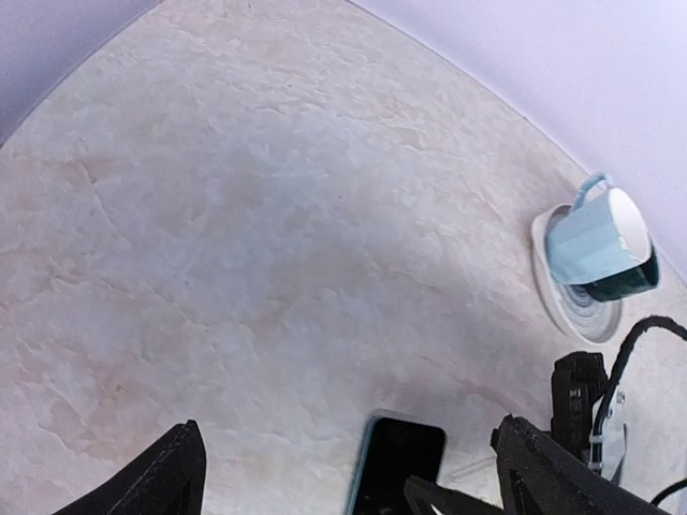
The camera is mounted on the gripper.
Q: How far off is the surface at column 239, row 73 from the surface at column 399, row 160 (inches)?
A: Straight-line distance, the surface at column 399, row 160 to the surface at column 239, row 73: 7.3 in.
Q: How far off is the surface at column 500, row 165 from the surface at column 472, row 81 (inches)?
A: Straight-line distance, the surface at column 472, row 81 to the surface at column 500, row 165: 5.9 in.
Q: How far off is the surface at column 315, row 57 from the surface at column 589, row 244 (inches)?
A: Straight-line distance, the surface at column 589, row 244 to the surface at column 315, row 57: 13.9 in.
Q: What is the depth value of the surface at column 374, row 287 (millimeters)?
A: From the viewpoint of this photo, the surface at column 374, row 287 is 315 mm away.
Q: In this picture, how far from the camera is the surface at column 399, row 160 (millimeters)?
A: The surface at column 399, row 160 sits 375 mm from the camera.
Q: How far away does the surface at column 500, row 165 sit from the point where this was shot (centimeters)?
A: From the viewpoint of this photo, the surface at column 500, row 165 is 43.9 cm away.
